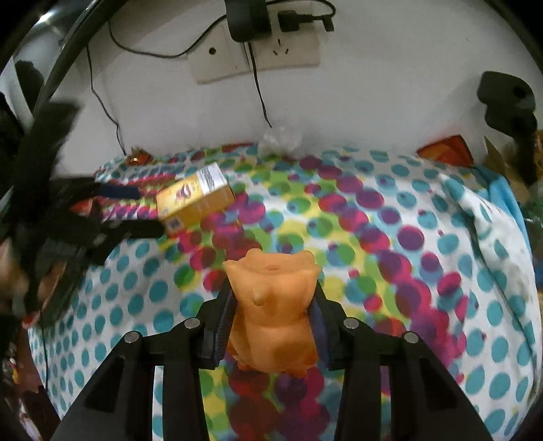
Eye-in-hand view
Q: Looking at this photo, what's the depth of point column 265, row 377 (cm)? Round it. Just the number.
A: 12
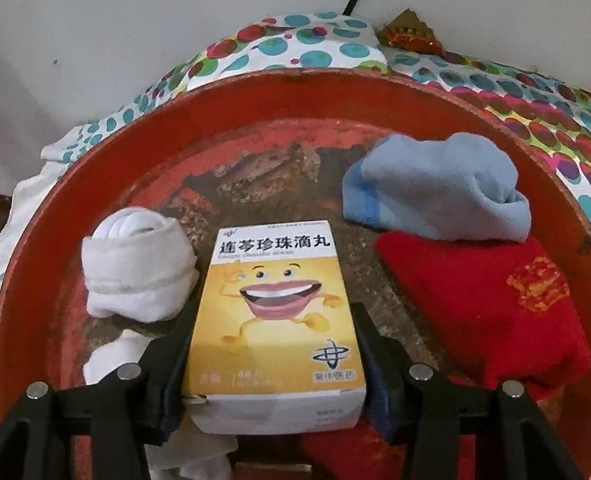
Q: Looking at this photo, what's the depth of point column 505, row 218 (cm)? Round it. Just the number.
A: 11
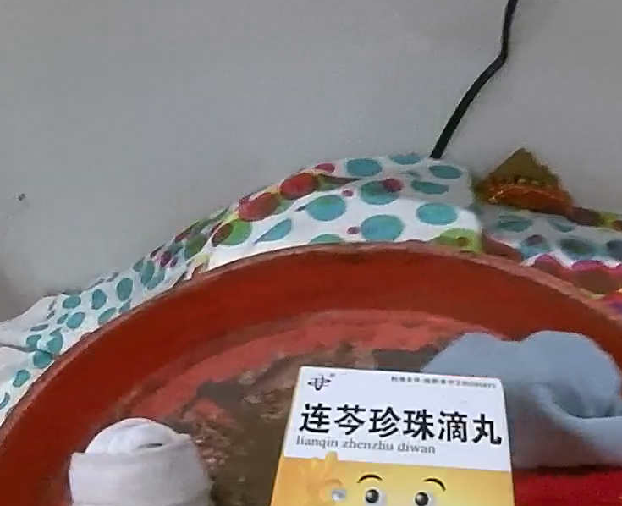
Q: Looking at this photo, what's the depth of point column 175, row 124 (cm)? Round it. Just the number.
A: 43
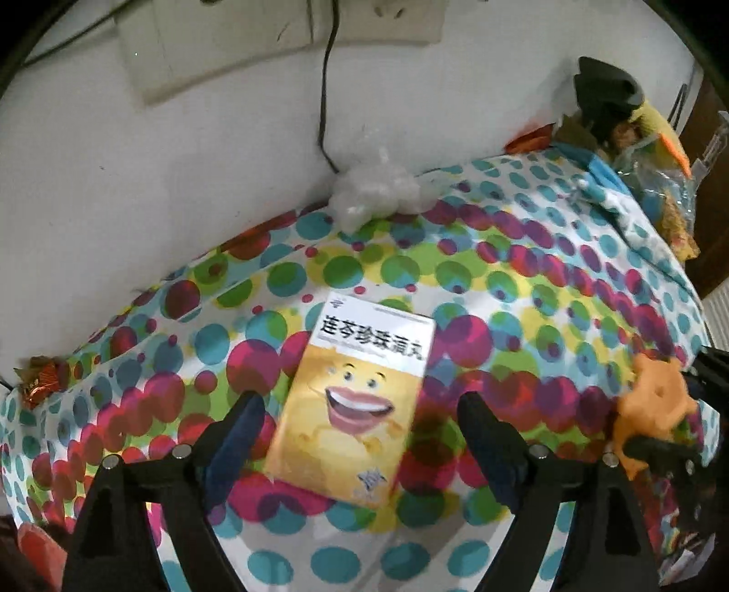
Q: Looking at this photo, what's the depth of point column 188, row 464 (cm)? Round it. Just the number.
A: 6
